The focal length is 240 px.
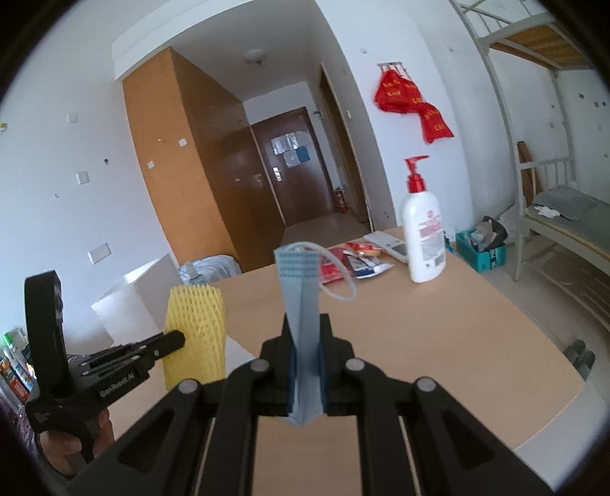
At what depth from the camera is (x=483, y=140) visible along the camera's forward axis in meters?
1.303

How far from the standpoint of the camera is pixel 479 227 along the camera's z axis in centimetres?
146.2

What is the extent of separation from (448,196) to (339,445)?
1839 mm

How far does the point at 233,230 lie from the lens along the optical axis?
74.29 inches

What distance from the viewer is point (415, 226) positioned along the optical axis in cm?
31.8

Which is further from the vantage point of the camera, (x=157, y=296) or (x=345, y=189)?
(x=345, y=189)

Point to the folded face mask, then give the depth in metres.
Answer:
[301, 298], 0.087 metres

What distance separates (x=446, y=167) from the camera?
1.427 m

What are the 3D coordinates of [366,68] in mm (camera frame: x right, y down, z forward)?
(421, -1332, 1176)

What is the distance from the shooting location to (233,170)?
223.4cm

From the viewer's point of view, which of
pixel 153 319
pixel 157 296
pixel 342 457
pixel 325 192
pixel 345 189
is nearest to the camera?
pixel 342 457

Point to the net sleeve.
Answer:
(195, 332)

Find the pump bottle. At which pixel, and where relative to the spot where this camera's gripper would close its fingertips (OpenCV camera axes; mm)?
(425, 237), offset (181, -71, 193)

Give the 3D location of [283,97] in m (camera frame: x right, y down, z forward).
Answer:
(-0.381, -2.847, 3.384)

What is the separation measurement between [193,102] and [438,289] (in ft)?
7.332

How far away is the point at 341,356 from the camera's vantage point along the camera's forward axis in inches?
3.15

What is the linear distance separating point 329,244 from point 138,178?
2183mm

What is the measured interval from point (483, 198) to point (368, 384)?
2.131m

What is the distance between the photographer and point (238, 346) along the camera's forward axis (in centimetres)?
36.0

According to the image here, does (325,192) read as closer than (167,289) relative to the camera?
No
